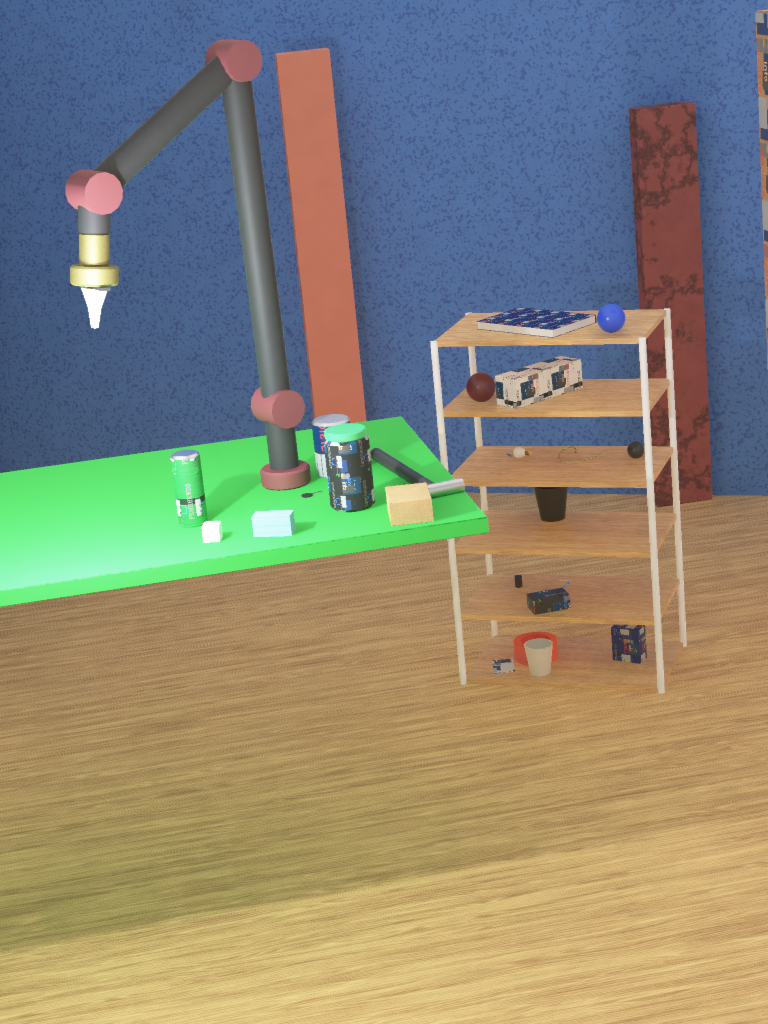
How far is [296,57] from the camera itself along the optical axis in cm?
590.8

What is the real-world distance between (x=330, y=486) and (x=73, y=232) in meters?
3.351

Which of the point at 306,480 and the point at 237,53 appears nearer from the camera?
the point at 237,53

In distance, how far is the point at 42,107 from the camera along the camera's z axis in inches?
256.06

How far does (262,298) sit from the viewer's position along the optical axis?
11.809 ft

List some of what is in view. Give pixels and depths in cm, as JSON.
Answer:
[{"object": "hammer", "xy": [417, 477], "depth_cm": 361.4}, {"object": "jar", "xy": [349, 467], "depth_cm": 349.7}]

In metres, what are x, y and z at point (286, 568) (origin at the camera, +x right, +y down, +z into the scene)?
(-0.294, 0.170, 5.899)

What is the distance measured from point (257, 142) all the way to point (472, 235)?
8.852 feet

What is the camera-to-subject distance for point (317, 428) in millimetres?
3715

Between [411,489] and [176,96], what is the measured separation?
0.805 meters

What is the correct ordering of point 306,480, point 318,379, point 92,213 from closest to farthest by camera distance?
point 92,213
point 306,480
point 318,379

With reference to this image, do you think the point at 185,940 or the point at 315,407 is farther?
the point at 315,407

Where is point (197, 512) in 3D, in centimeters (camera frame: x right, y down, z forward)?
(-33.5, 0.1, 352.1)

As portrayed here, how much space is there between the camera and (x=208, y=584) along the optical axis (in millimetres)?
5826

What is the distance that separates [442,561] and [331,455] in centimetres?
235.4

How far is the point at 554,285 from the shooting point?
241.54 inches

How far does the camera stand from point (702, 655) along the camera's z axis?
4957mm

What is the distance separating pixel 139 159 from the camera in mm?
3403
